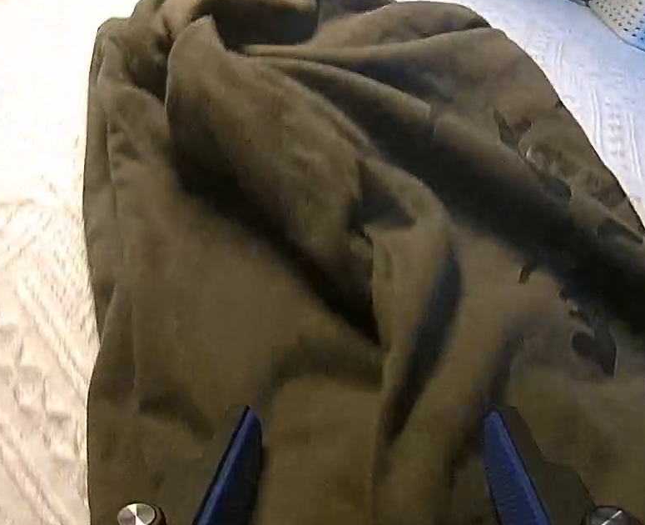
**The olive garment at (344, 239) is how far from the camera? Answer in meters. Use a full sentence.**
The range from the camera to the olive garment at (344, 239) is 0.140m.

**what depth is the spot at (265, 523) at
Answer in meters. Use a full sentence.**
The spot at (265, 523) appears at a camera distance of 0.101m.

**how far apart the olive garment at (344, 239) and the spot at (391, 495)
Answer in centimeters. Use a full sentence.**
The Euclidean distance from the olive garment at (344, 239) to the spot at (391, 495) measures 6.9cm.

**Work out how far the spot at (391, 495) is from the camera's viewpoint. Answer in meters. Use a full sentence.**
The estimated depth of the spot at (391, 495) from the camera is 0.105m.

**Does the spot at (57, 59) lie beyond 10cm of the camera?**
yes

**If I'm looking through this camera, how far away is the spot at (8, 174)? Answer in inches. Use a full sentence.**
The spot at (8, 174) lies at roughly 6.8in from the camera.

